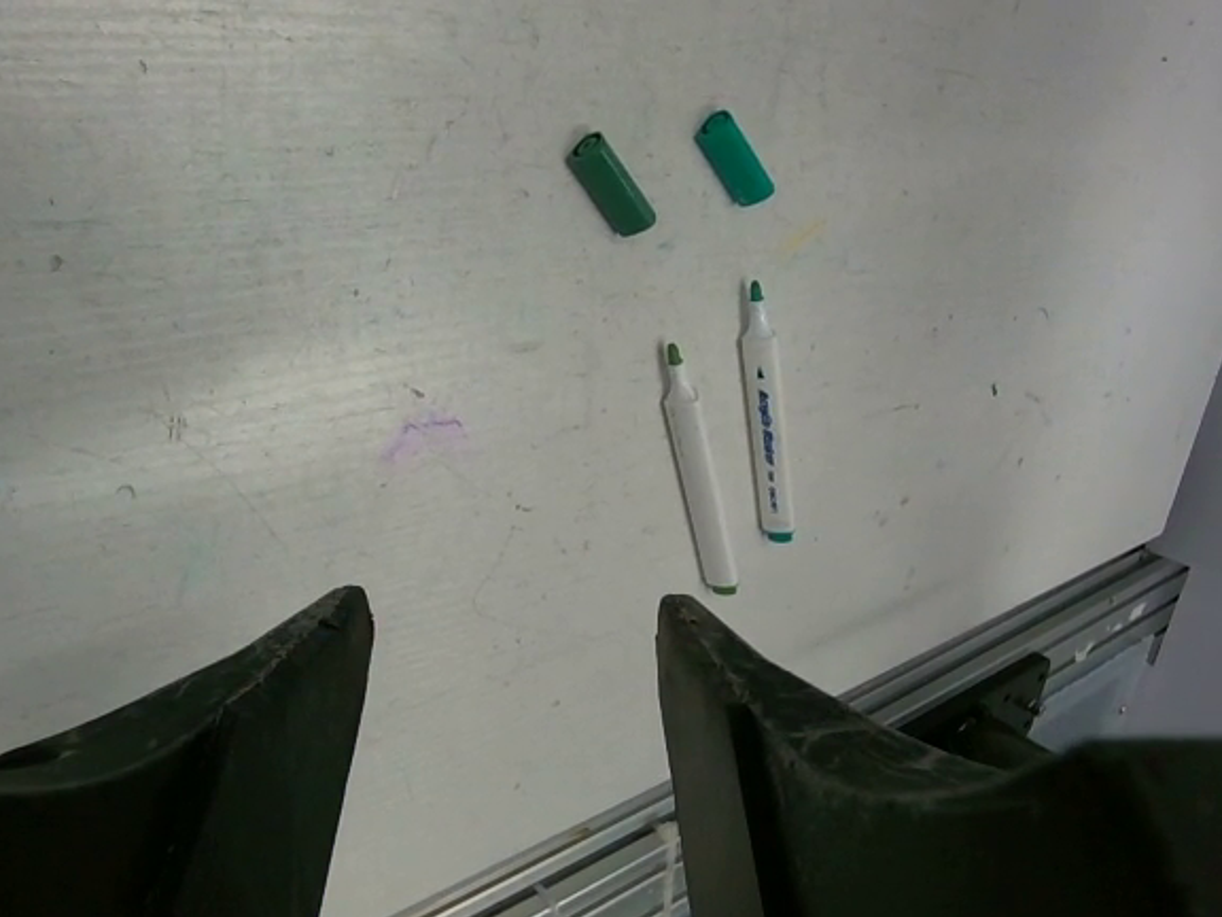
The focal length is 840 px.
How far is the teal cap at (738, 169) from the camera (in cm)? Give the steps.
Physical size ≈ 3.1 cm
Edge pixels: (706, 117), (758, 200)
Apparent size = √((758 - 706)² + (200 - 117)²) = 98 px
Distance from the camera = focal length · physical size / apparent size = 840 · 3.1 / 98 = 26.6 cm
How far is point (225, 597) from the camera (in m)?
0.232
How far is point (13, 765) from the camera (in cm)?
7.4
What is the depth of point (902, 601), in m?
0.437
